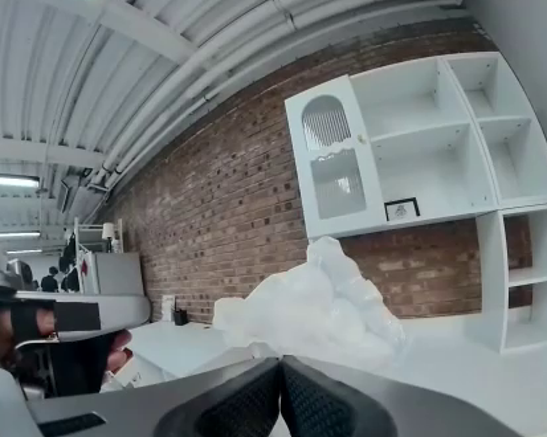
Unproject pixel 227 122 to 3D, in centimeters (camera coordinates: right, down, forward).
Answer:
(-35.7, -75.1, 151.6)

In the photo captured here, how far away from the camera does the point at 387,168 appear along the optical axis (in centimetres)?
85.3

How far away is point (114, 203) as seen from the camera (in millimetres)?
2727

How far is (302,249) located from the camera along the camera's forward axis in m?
1.09

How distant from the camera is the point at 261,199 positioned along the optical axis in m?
1.27

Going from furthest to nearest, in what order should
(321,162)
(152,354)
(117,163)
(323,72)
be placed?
(117,163) → (323,72) → (152,354) → (321,162)

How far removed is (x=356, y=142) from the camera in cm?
69.3

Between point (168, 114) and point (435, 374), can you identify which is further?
point (168, 114)

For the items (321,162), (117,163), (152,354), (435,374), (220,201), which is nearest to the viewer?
(435,374)

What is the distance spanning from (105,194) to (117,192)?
7.15 inches

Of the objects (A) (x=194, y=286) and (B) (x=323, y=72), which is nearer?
(B) (x=323, y=72)

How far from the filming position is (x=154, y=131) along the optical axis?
1666mm

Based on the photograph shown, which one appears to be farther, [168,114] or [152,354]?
[168,114]

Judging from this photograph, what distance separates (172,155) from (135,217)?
0.98m

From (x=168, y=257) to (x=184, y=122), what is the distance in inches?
49.48

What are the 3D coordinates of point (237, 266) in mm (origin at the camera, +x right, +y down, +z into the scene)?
(-246, 323, 1319)

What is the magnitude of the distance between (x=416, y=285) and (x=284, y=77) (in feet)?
4.93

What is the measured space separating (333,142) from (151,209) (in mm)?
1987

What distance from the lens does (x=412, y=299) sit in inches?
30.12

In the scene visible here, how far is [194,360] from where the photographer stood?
815mm

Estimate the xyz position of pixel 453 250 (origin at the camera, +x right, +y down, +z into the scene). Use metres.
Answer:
(0.811, 0.112, 0.702)

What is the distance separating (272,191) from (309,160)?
47.6cm

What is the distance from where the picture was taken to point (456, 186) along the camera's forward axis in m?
0.68
